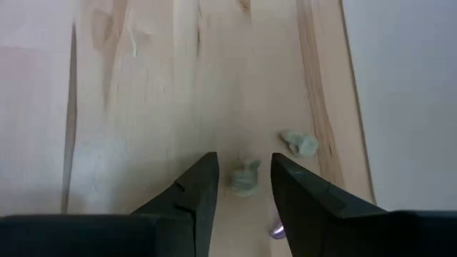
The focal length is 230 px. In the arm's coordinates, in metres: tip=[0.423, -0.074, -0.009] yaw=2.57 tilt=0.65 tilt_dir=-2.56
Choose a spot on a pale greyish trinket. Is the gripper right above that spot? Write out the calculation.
Pale greyish trinket: pixel (245, 177)
Going straight down, the gripper lands at: (249, 166)
Gap right in the image ≈ -0.004 m
Gap up in the image ≈ -0.005 m
Image right, in the arm's axes = (cos(yaw), sin(yaw)) = (cos(2.57), sin(2.57)) = (-0.841, 0.541)
Image up, in the arm's axes = (-sin(yaw), cos(yaw)) = (-0.541, -0.841)
Move = gap right · image right + gap up · image up = -0.004 · (-0.841, 0.541) + (-0.005) · (-0.541, -0.841) = (0.006, 0.002) m
Target = tip + move = (0.423, -0.074) + (0.006, 0.002) = (0.429, -0.072) m
Distance to move = √(0.006² + 0.002²) = 0.006 m
Lined up (within 0.02 m)? 0.006 < 0.02, so yes
